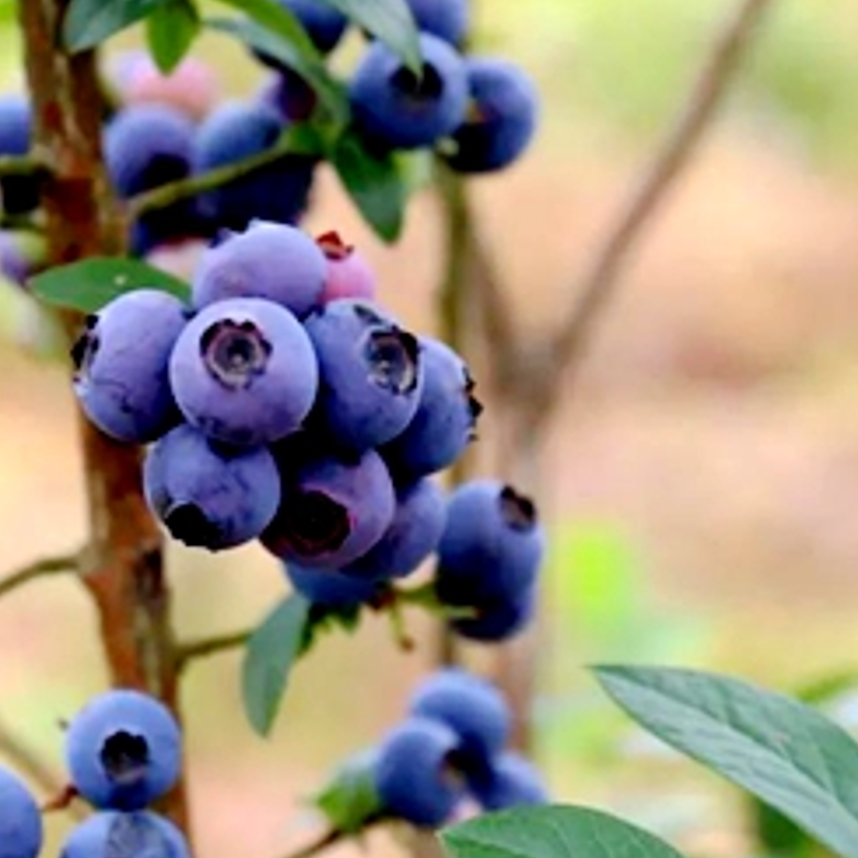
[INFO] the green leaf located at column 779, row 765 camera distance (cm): 31.9
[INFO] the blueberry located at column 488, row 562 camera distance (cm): 37.4
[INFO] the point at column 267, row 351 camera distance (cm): 30.9
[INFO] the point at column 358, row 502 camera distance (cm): 32.0
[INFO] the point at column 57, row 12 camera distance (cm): 35.5
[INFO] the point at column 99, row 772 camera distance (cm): 35.2
